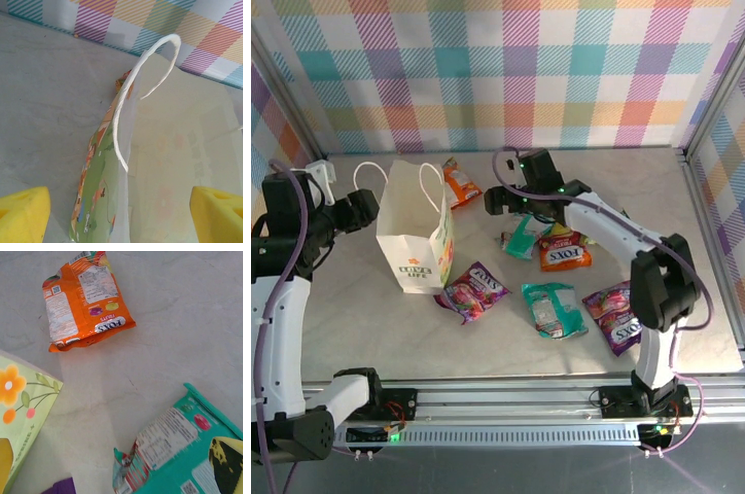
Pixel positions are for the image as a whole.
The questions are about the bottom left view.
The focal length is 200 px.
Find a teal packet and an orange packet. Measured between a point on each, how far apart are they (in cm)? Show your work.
Teal packet: pixel (170, 453), depth ≈ 19.1 cm
Orange packet: pixel (84, 299), depth ≈ 27.5 cm
Gap in the image plane ≈ 20.3 cm
Depth gap = 27.5 - 19.1 = 8.4 cm
Distance = √(gap in the image plane² + depth gap²) = √(20.3² + 8.4²) = 22.0 cm
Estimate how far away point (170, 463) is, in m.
0.188
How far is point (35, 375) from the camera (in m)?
0.244
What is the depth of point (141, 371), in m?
0.269
